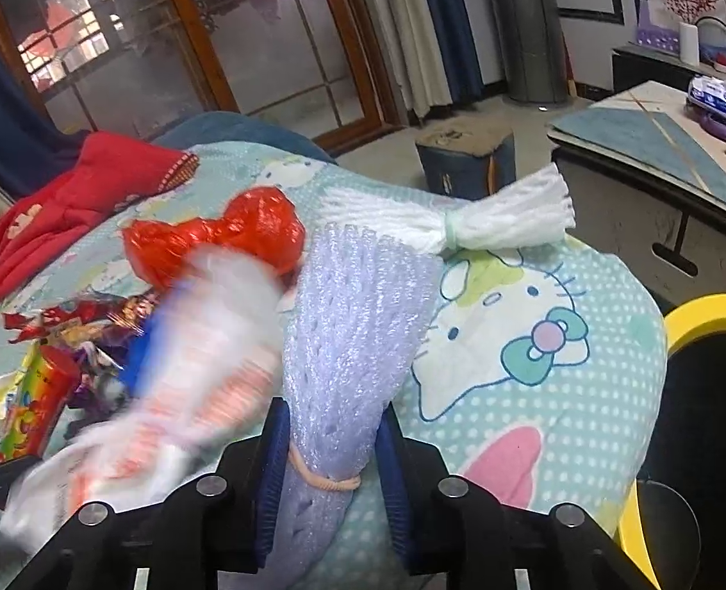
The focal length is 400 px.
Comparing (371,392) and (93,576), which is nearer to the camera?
(93,576)

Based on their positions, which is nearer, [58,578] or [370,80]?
[58,578]

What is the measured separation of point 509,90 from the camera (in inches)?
78.94

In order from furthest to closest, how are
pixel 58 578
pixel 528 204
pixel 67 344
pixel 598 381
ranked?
1. pixel 67 344
2. pixel 528 204
3. pixel 598 381
4. pixel 58 578

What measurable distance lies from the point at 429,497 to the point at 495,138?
1.271 m

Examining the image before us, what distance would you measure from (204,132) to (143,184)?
74.8 cm

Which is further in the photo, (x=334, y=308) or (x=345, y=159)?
(x=345, y=159)

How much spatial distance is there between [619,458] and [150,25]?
6.556 feet

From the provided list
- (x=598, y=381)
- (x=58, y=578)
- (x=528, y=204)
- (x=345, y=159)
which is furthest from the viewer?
(x=345, y=159)

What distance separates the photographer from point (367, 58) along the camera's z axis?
1.865 metres

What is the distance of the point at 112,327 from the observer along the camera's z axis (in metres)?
0.214

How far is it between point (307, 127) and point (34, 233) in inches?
68.76

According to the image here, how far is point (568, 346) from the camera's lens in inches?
6.07

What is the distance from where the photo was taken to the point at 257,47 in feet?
5.247

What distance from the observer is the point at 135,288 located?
0.301m

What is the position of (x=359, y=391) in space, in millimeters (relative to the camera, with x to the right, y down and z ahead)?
(-1, 27, 109)

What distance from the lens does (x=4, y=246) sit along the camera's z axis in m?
0.470

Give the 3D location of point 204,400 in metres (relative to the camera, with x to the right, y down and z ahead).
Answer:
(-0.058, 0.038, 0.131)

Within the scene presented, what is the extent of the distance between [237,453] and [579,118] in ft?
2.900

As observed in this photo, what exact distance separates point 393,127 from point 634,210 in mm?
1686

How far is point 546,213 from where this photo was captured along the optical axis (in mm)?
183

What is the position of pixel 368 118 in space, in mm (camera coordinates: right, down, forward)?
(42, -994, 2065)

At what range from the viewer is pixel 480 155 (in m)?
1.097
